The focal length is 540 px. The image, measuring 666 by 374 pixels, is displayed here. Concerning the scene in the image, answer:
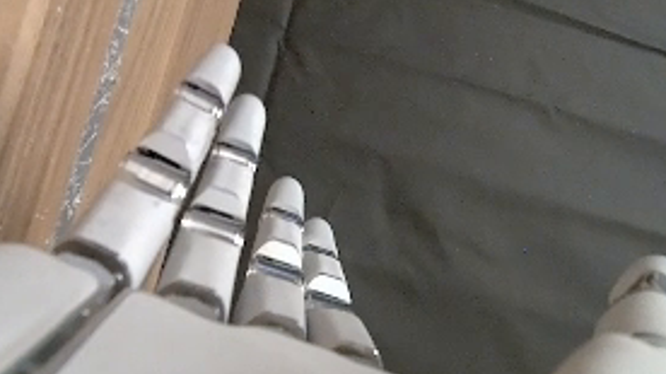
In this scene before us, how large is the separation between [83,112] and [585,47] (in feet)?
1.567

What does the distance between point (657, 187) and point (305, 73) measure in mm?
366

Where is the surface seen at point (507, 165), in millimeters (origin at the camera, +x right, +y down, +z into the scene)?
(173, -19, 535)

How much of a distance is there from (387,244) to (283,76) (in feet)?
0.606

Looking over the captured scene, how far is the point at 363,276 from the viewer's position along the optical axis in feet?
1.722

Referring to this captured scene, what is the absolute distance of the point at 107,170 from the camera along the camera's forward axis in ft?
1.017

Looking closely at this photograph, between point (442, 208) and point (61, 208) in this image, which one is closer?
point (61, 208)

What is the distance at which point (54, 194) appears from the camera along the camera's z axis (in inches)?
9.95

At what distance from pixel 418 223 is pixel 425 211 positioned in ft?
0.043

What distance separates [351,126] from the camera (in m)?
0.533

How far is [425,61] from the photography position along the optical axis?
538 millimetres

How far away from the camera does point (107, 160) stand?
0.306 metres

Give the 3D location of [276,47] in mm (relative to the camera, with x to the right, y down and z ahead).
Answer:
(-56, -127, 535)

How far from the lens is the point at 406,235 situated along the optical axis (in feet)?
1.733

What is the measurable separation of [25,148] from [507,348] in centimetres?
45.6

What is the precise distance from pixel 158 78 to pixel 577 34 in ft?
1.354

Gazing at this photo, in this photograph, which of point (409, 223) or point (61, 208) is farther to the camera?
point (409, 223)

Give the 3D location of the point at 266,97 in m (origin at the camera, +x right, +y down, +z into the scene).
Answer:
(-0.066, -0.081, 0.532)

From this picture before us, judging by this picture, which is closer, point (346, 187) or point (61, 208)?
point (61, 208)

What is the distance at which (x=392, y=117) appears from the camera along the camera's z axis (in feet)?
1.753

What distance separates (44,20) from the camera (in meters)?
0.205
